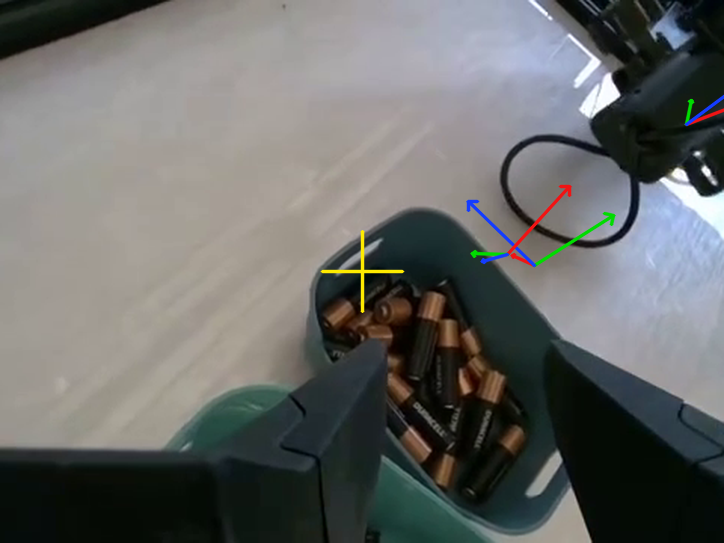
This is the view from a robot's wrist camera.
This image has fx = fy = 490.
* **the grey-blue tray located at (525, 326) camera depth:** 26.1 centimeters
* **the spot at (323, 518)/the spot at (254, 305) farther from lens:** the spot at (254, 305)
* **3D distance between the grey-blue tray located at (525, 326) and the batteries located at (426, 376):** 6.1 centimeters
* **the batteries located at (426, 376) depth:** 25.8 centimeters
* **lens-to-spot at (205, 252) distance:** 27.7 centimeters
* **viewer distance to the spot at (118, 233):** 26.8 centimeters
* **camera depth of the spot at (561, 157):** 42.0 centimeters
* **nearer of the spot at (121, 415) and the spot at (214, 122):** the spot at (121, 415)
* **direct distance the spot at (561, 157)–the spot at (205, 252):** 31.2 centimeters
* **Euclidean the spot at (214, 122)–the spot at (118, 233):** 9.5 centimeters
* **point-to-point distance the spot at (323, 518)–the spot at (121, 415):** 20.0 centimeters
